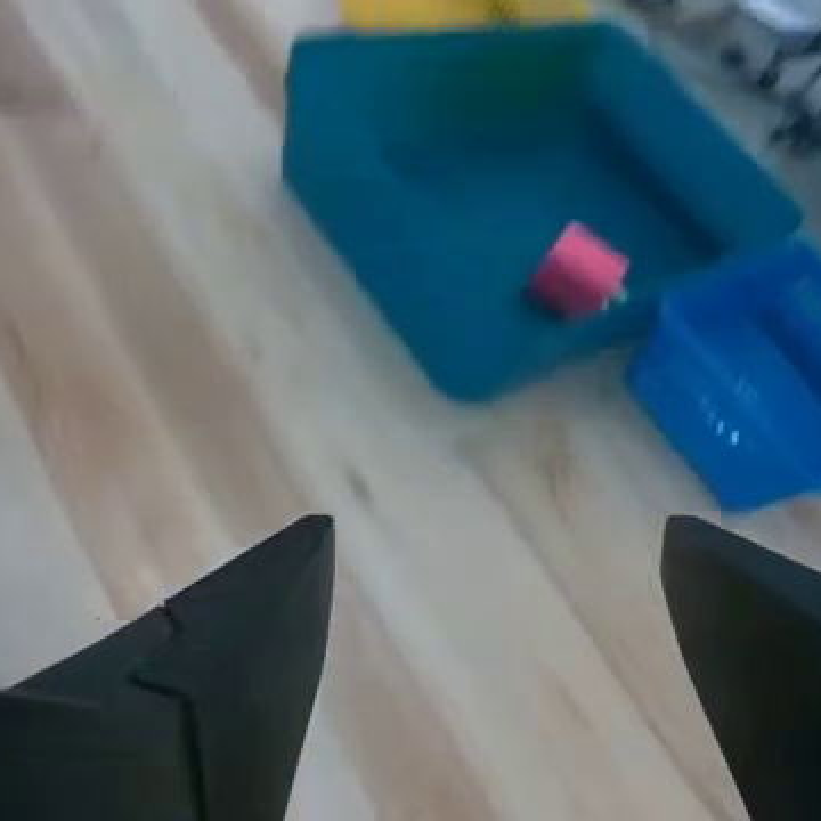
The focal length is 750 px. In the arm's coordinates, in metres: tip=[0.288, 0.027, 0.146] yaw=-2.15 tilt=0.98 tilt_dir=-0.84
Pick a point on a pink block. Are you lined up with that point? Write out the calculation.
Pink block: pixel (578, 281)
Going straight down, the gripper lands at: (277, 735)
Gap right in the picture ≈ 0.122 m
Gap up in the picture ≈ 0.219 m
Picture right, in the arm's axes = (cos(yaw), sin(yaw)) = (cos(-2.15), sin(-2.15)) = (-0.547, -0.837)
Picture up, in the arm's axes = (-sin(yaw), cos(yaw)) = (0.837, -0.547)
Move = gap right * picture right + gap up * picture up = 0.122 * (-0.547, -0.837) + 0.219 * (0.837, -0.547) = (0.117, -0.222) m
Target = tip + move = (0.288, 0.027) + (0.117, -0.222) = (0.405, -0.195) m
Length of the move = sqrt(0.117^2 + (-0.222)^2) = 0.251 m
Lined up (within 0.02 m)? 0.251 >= 0.02, so no
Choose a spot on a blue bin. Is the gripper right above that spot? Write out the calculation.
Blue bin: pixel (776, 379)
Going straight down, the gripper lands at: (277, 735)
Gap right in the picture ≈ 0.272 m
Gap up in the picture ≈ 0.214 m
Picture right, in the arm's axes = (cos(yaw), sin(yaw)) = (cos(-2.15), sin(-2.15)) = (-0.547, -0.837)
Picture up, in the arm's axes = (-sin(yaw), cos(yaw)) = (0.837, -0.547)
Move = gap right * picture right + gap up * picture up = 0.272 * (-0.547, -0.837) + 0.214 * (0.837, -0.547) = (0.030, -0.345) m
Target = tip + move = (0.288, 0.027) + (0.030, -0.345) = (0.318, -0.318) m
Length of the move = sqrt(0.030^2 + (-0.345)^2) = 0.346 m
Lined up (within 0.02 m)? 0.346 >= 0.02, so no
